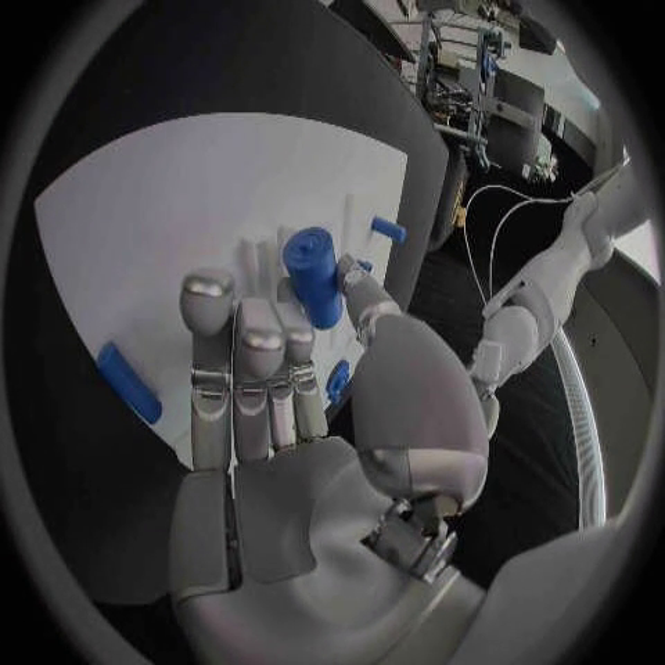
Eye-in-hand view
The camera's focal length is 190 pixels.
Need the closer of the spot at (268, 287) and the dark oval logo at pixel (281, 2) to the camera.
No dark oval logo in view
What's the distance from my viewpoint to the spot at (178, 430) (centimeters)? Leave out the unit.
11.9
How much distance separates the camera from the spot at (356, 173) (centimeters)? Leave out the unit.
16.2
Does the small blue peg at pixel (388, 230) lie beyond 10 cm of the camera? Yes or no?
Yes
